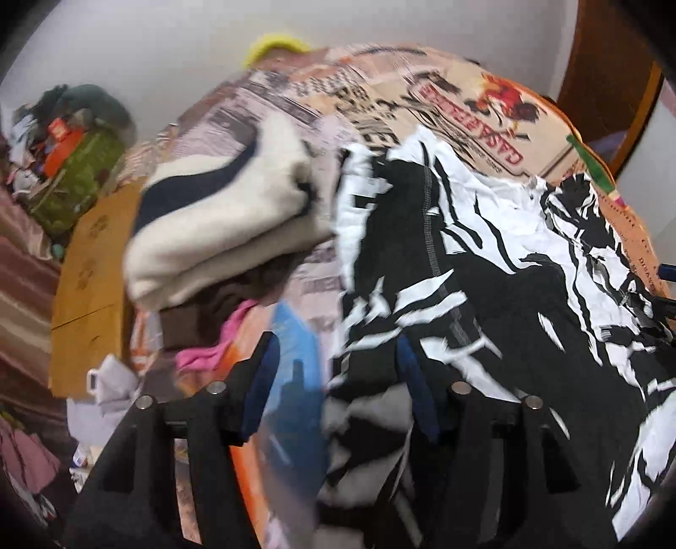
Q1. Is the surface at (469, 292) or the surface at (463, 224) the nearer one?
A1. surface at (469, 292)

Q2. Which of these two is further from the camera: the surface at (243, 179), the surface at (278, 268)?
A2. surface at (278, 268)

Q3. Compute the depth of the surface at (401, 104) in camera coordinates. (Unit: centimetres) Digits only.
A3. 41.7

Q4. From where this photo was taken, how far away is the surface at (413, 308) (centimetres)? Digits only.
A4. 16.3

Q5. What depth would a depth sensor at the camera report for the surface at (366, 381) (centimetres)? Digits only.
A5. 13.5

